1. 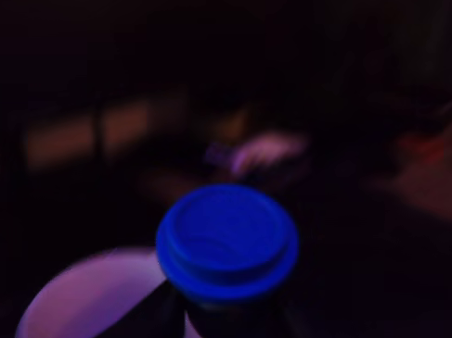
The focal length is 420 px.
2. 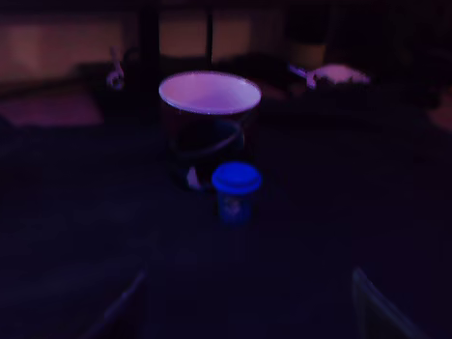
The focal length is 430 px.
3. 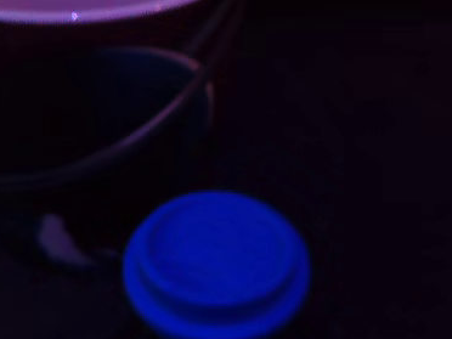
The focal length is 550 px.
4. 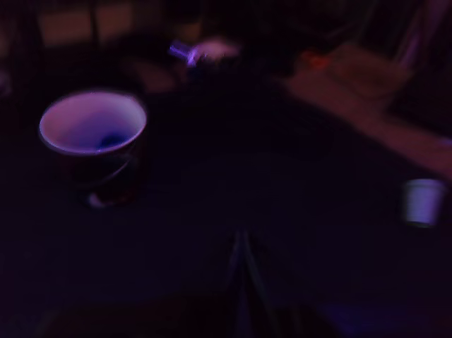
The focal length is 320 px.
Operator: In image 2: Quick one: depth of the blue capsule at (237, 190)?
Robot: 30.8 cm
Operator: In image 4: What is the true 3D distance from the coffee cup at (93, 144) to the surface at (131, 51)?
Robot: 26.2 cm
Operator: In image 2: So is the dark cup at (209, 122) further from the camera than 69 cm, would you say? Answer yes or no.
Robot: no
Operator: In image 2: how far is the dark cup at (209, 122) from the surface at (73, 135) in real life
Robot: 15.8 cm
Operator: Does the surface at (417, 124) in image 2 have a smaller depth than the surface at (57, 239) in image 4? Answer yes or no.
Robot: no
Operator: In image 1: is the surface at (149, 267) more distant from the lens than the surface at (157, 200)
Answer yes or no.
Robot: no
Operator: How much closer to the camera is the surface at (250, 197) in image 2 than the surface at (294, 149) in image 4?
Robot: 6.7 cm
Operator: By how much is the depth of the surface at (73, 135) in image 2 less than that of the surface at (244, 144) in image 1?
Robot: 6.6 cm
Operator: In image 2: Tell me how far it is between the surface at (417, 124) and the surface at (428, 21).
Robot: 21.7 cm
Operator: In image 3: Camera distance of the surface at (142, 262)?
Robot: 10.3 cm
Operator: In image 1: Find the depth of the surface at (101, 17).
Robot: 30.7 cm
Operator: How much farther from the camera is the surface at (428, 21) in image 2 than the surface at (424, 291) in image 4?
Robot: 35.4 cm
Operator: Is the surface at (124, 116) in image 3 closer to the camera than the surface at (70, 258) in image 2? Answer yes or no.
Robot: yes
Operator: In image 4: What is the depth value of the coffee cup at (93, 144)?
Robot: 31.2 cm
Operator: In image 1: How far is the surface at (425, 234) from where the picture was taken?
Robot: 34.6 cm
